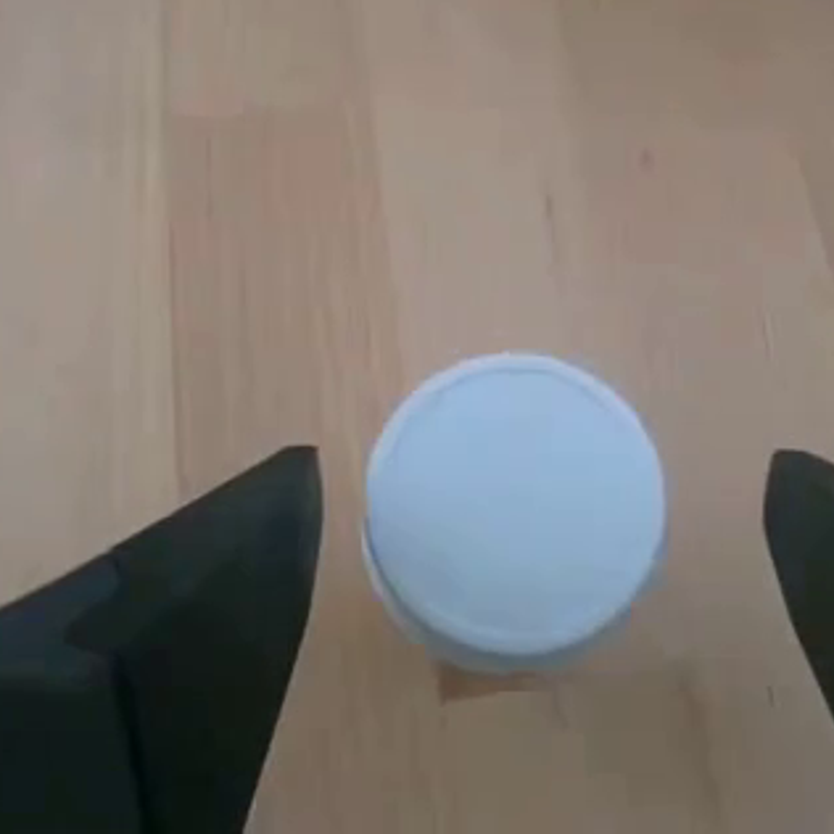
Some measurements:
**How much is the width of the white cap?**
Around 3.4cm.

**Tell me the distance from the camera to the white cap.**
Around 9.9cm.

